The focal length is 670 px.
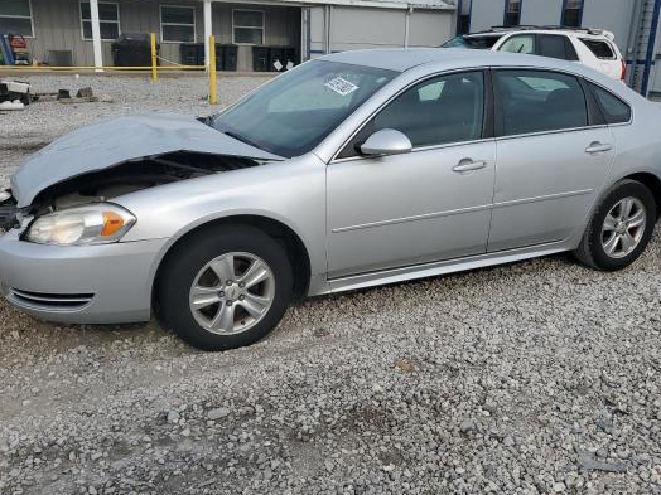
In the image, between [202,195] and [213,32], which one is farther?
[213,32]

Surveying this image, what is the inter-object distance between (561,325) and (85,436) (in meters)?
2.74

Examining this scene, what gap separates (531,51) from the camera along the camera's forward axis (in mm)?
12567

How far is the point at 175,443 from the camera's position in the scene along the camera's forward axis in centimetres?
287

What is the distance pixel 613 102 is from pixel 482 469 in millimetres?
3069

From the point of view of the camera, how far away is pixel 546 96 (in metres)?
4.45

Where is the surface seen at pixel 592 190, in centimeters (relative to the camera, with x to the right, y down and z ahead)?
(179, -39, 454)

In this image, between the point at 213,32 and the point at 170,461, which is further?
the point at 213,32

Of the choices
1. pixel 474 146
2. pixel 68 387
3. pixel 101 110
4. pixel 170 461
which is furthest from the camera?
pixel 101 110

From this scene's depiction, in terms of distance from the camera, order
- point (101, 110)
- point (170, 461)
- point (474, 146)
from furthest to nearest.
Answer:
point (101, 110) > point (474, 146) > point (170, 461)

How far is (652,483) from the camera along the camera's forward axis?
8.75 ft

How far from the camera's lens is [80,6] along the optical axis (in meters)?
23.2

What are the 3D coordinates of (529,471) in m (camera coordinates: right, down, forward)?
(0.81, 0.91, 2.72)

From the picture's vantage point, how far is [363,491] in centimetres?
260

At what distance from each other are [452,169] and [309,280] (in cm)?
108

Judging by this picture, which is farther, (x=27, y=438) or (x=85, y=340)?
(x=85, y=340)

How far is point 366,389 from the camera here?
3307mm

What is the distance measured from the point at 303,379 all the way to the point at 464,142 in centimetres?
175

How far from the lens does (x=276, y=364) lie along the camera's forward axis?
11.6 feet

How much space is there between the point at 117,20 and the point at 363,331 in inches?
909

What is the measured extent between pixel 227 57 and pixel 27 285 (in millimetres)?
23042

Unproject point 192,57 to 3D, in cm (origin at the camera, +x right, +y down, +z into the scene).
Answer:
(-512, -707, 2480)

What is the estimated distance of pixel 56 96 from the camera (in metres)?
15.4
